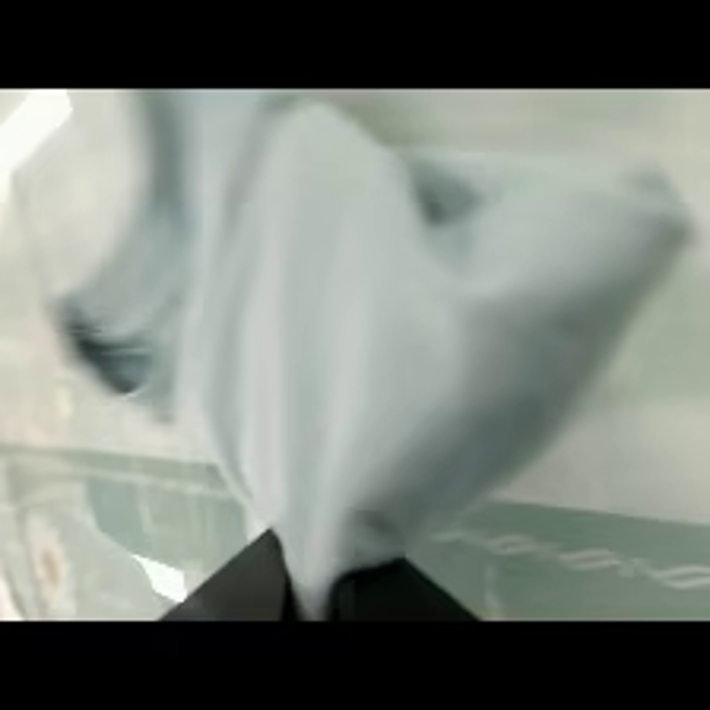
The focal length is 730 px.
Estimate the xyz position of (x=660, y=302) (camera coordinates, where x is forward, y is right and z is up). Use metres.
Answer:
(0.230, 0.111, 0.029)

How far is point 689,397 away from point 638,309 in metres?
0.032

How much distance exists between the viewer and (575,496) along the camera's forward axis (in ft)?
0.883

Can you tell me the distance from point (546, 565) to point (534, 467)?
0.131 ft

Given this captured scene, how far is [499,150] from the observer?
260mm

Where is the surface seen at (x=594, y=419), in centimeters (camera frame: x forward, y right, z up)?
(25.7, 10.1, -0.9)

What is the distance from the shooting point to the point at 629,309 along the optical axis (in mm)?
238

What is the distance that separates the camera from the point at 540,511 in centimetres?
28.2

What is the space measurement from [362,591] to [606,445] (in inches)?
5.79

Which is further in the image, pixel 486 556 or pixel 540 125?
pixel 486 556

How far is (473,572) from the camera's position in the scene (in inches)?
12.33

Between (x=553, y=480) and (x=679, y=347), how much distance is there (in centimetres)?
7.1

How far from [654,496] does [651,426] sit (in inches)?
0.98

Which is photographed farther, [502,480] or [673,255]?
[502,480]

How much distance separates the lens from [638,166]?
226 millimetres

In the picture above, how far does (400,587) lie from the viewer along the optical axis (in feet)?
0.475

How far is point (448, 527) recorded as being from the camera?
31.9 centimetres

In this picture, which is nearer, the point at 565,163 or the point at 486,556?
the point at 565,163

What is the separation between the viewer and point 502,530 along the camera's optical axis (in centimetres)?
29.7

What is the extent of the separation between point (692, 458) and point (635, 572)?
0.050m

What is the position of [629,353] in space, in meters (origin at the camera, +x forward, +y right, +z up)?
(0.241, 0.107, 0.014)
